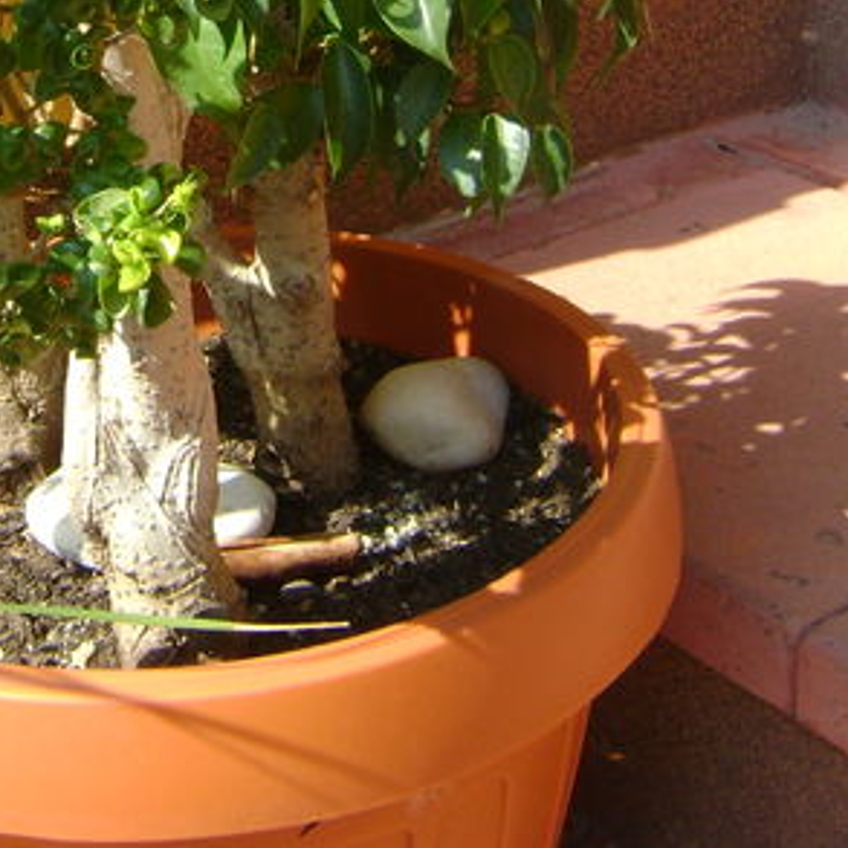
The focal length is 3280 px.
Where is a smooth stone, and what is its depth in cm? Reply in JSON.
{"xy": [230, 513], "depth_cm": 144.5}
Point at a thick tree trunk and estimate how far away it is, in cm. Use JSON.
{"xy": [149, 432], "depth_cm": 134.7}
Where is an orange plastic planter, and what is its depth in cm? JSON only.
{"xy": [215, 724], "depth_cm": 122.0}
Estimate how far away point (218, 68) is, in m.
1.26
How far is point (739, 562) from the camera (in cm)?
150.9
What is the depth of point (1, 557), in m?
1.44
